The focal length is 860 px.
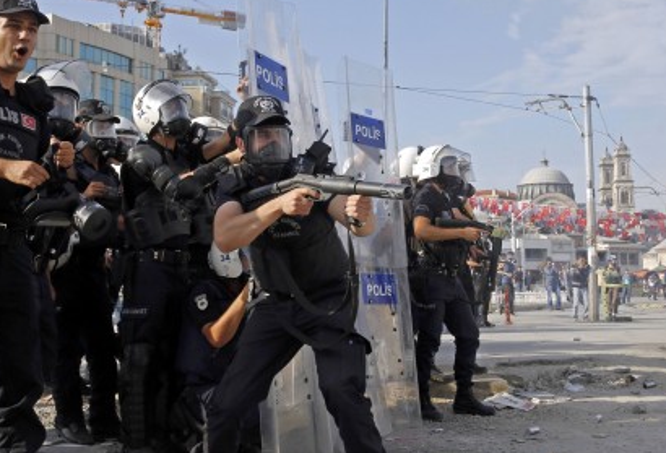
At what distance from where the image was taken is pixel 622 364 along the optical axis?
9.55 m

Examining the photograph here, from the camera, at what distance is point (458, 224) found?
656 cm

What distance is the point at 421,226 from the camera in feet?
21.5

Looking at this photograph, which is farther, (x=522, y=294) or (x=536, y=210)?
(x=536, y=210)

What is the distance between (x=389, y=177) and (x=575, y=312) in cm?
1830

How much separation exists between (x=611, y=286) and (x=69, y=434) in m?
20.0

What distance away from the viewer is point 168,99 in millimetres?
5161

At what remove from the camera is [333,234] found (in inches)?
158

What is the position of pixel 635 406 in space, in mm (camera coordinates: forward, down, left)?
(6791, 1443, -2426)

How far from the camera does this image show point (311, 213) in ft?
12.8

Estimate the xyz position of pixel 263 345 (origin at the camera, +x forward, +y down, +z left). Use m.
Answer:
(3.87, 0.54, 0.31)

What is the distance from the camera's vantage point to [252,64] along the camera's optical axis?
4876 mm

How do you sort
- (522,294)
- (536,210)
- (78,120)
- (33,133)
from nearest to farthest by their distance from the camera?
(33,133) → (78,120) → (522,294) → (536,210)

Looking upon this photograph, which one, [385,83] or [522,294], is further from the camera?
[522,294]

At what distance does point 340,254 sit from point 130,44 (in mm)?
69009

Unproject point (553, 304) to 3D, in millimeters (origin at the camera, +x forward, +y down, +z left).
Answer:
(31039, 2838, -8012)

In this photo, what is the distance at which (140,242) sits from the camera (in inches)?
197

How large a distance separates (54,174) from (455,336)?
12.3 ft

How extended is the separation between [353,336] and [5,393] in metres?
1.52

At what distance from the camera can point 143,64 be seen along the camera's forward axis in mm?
71353

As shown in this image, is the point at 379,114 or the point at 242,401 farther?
the point at 379,114

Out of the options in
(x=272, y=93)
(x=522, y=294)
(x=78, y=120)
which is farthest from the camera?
(x=522, y=294)

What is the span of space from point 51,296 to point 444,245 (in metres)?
3.11
